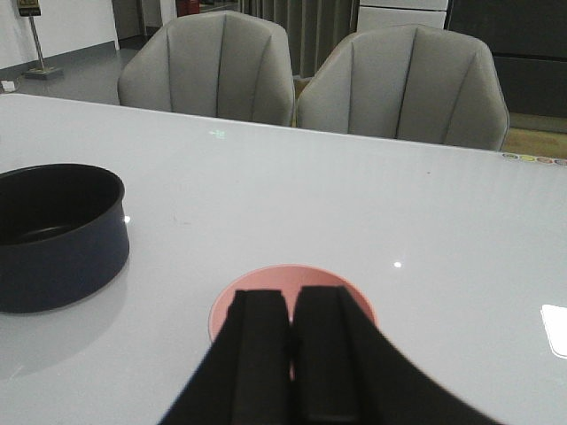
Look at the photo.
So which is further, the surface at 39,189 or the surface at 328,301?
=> The surface at 39,189.
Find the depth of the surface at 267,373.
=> 78 mm.
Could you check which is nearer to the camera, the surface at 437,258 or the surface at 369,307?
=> The surface at 369,307.
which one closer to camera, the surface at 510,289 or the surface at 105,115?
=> The surface at 510,289.
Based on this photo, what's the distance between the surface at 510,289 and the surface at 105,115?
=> 825 mm.
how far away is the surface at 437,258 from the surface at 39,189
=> 480 mm.
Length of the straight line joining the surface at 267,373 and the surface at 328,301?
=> 30 mm.
